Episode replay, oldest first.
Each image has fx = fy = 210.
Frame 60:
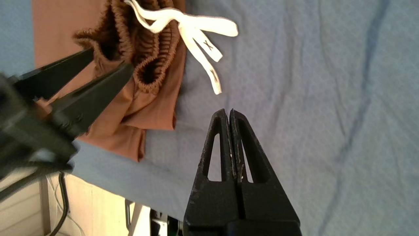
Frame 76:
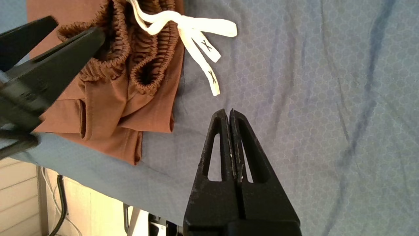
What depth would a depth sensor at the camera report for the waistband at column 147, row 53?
Roughly 216 mm from the viewpoint.

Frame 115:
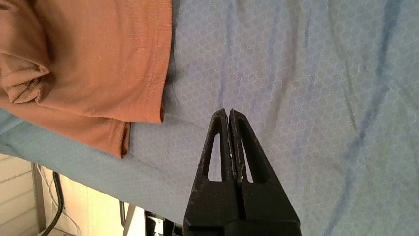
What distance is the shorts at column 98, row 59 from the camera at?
The camera is 252 mm from the shorts at column 98, row 59.

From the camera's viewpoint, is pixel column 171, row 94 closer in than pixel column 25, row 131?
yep

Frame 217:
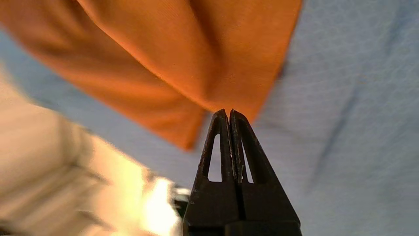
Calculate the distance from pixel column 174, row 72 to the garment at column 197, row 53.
28 mm

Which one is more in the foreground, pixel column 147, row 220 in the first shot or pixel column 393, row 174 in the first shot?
Pixel column 393, row 174 in the first shot.

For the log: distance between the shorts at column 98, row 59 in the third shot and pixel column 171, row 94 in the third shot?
Estimated: 104 mm.

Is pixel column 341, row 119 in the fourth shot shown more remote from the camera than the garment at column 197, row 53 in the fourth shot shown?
nope

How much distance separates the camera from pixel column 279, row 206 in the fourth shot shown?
70 mm, roughly.

